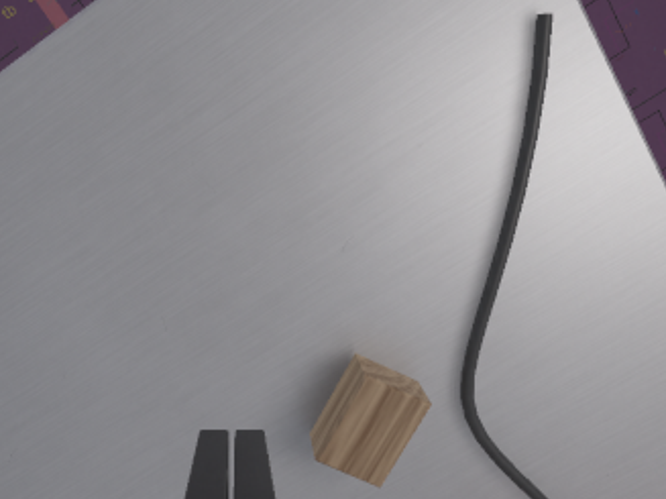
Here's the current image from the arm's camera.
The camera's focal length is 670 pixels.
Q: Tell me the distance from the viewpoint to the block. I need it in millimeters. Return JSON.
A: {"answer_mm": 279}
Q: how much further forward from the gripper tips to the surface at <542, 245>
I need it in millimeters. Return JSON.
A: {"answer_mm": 122}
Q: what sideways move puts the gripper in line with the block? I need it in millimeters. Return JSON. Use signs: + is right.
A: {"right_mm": 55}
